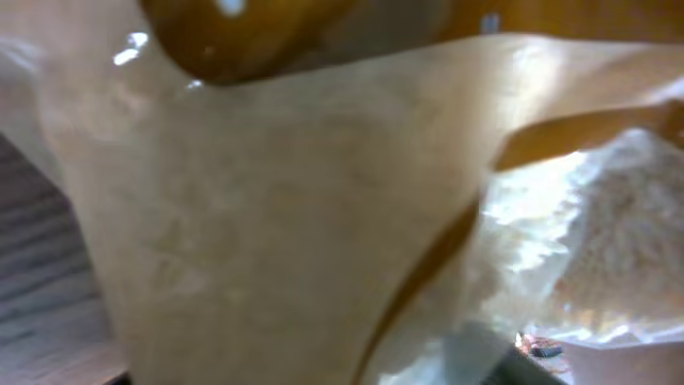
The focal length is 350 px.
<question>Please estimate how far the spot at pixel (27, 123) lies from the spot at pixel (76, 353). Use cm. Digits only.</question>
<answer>5.8</answer>
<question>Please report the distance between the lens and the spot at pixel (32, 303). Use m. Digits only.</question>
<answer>0.079</answer>
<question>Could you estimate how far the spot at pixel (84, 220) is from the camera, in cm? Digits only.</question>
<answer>7.7</answer>
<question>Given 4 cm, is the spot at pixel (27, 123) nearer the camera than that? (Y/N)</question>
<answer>N</answer>
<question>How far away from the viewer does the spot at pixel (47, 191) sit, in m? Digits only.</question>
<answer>0.072</answer>
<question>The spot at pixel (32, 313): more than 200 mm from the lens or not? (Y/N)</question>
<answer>N</answer>
